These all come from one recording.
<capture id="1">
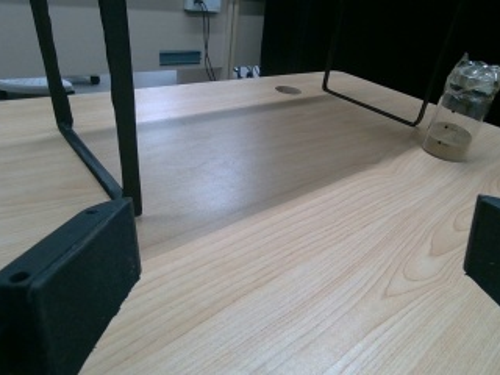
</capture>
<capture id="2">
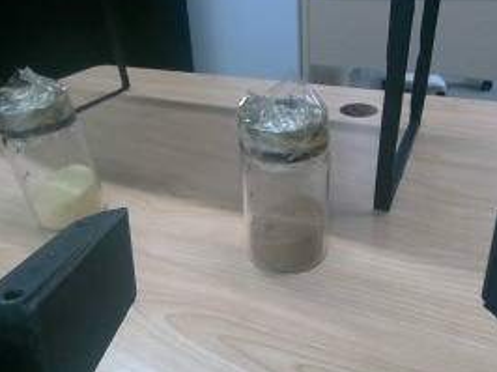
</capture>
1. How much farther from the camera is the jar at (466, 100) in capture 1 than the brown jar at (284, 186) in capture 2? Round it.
20 centimeters
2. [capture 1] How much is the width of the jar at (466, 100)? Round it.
6 centimeters
